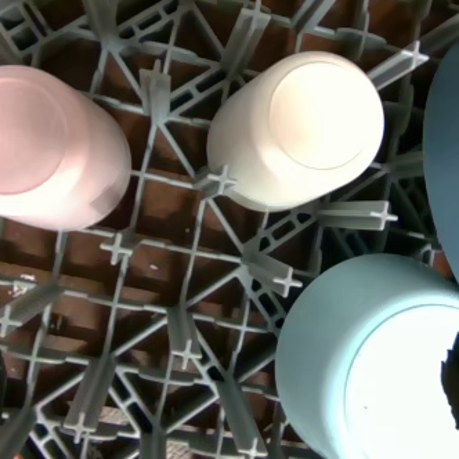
[request] to point at the white cup at [296, 132] how must the gripper move in left right and up down
[reply] Shift 3.1 cm right and 2.5 cm up.
[request] What's the z-distance of the white cup at [296, 132] from the camera?
[reply] The depth is 17.6 cm.
